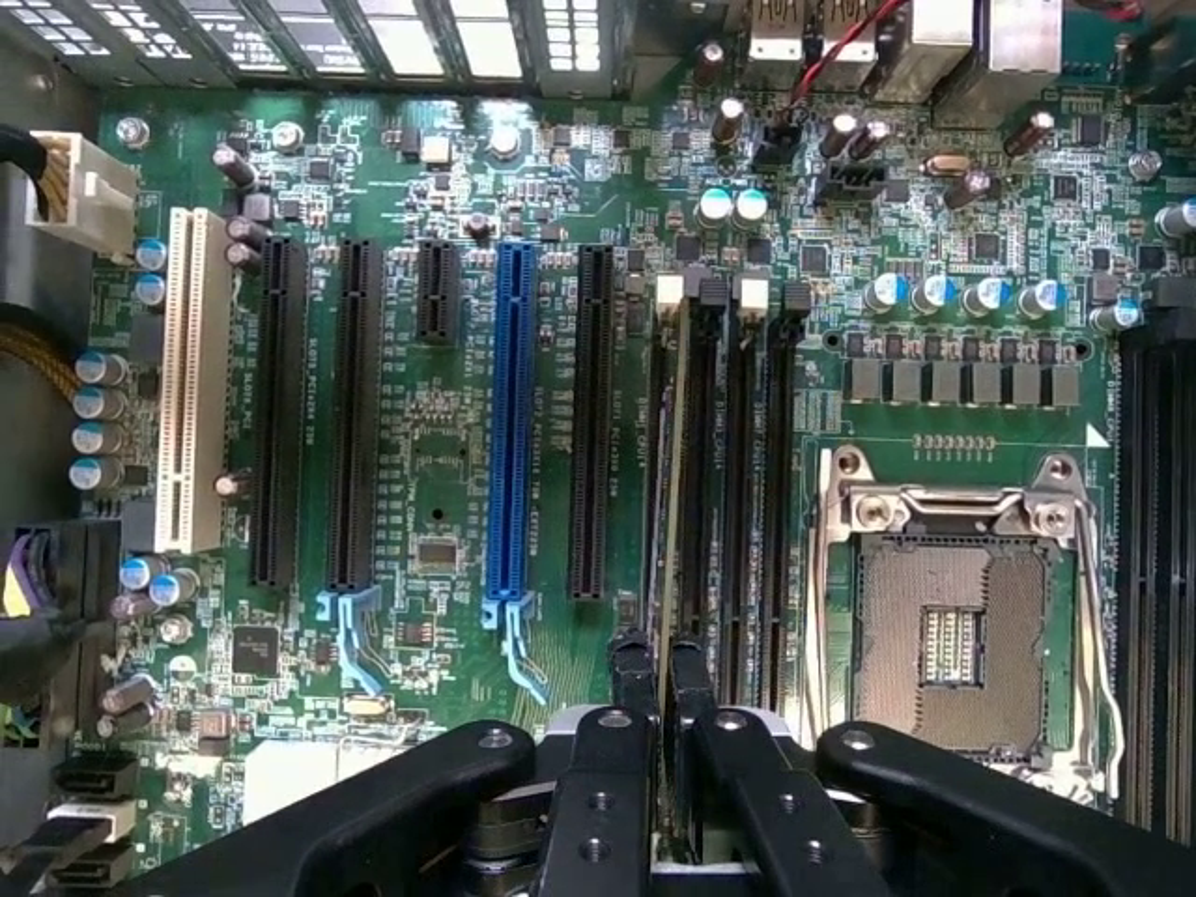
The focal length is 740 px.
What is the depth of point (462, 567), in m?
0.193
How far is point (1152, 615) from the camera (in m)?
0.189
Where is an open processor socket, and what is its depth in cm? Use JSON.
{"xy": [953, 636], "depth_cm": 19.0}
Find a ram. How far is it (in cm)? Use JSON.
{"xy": [658, 468], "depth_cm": 19.2}
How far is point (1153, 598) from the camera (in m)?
0.189
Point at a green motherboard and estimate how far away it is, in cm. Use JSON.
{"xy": [430, 486], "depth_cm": 19.4}
